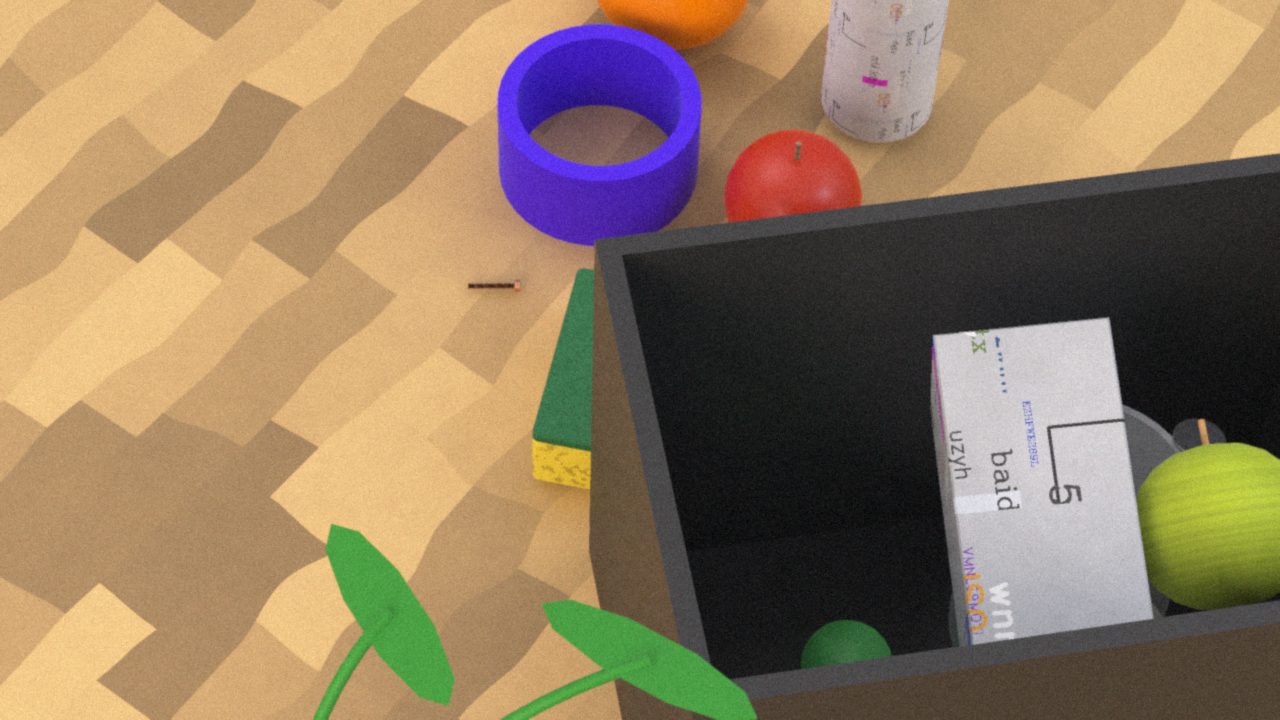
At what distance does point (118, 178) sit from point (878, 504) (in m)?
0.393

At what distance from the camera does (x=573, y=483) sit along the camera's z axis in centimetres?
133.7

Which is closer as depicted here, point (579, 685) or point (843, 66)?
point (579, 685)

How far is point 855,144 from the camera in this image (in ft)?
4.778

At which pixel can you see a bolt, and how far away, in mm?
[497, 285], 1399 mm

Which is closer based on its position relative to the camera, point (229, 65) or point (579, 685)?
point (579, 685)

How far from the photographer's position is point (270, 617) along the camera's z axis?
1.300m

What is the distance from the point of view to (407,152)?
1447mm

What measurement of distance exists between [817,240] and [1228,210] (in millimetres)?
164

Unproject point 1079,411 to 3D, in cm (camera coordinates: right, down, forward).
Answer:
(16.2, 1.9, 113.4)

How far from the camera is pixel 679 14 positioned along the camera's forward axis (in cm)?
144.0

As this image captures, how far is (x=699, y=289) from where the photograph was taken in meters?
1.165

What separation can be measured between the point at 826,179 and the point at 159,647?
35.9cm

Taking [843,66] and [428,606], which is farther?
[843,66]

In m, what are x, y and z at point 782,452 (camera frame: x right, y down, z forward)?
(0.059, 0.038, 1.269)

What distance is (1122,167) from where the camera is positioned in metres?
1.452

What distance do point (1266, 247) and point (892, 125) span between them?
0.274m

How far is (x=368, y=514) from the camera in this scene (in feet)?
4.366
